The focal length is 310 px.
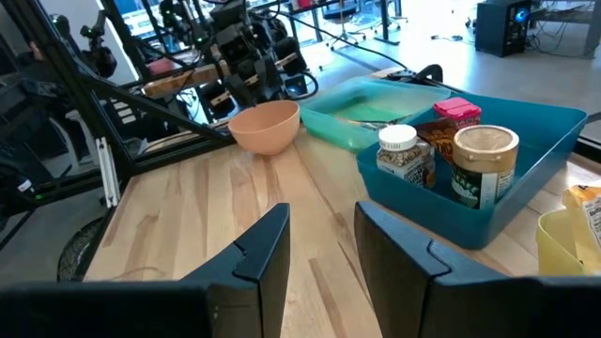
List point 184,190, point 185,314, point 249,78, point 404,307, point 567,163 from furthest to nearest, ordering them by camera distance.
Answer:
point 184,190, point 249,78, point 567,163, point 404,307, point 185,314

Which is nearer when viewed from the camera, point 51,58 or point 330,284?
point 330,284

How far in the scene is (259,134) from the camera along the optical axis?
0.580m

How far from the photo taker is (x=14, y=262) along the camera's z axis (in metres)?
2.027

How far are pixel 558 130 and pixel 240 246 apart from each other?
0.513 metres

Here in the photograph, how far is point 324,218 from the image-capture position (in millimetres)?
437

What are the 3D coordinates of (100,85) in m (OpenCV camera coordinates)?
(-0.397, -0.162, 0.602)

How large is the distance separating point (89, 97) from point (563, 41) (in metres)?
3.884

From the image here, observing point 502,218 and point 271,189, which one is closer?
point 502,218

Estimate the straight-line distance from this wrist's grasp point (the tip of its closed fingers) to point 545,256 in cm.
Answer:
27.4

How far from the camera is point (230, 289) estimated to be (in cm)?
4.3

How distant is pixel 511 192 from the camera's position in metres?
0.309

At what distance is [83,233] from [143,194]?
2.273 feet

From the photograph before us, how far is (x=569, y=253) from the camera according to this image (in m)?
0.244

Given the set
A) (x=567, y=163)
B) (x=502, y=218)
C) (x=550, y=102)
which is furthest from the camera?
(x=550, y=102)

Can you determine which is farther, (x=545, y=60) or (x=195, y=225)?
(x=545, y=60)

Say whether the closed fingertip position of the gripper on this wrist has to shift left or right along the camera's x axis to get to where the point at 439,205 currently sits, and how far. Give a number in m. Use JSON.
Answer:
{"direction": "right", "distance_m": 0.142}

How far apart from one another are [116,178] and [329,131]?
0.459 meters

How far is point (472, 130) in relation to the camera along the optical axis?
32.8cm

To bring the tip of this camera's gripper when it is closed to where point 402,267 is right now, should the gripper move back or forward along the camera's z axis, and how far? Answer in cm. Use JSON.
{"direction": "back", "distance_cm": 4.1}

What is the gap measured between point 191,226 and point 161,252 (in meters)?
0.058

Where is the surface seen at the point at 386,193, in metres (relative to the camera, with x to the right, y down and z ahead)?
(0.114, 0.035, 0.405)

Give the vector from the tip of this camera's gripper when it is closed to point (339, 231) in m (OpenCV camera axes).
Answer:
(0.042, 0.067, 0.300)

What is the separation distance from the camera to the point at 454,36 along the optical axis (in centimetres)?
398.0

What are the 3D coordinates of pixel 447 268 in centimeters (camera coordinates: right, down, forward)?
(3.0, 2.0, 6.1)

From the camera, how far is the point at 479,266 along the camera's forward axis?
6.3 cm

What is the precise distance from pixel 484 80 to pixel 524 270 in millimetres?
2998
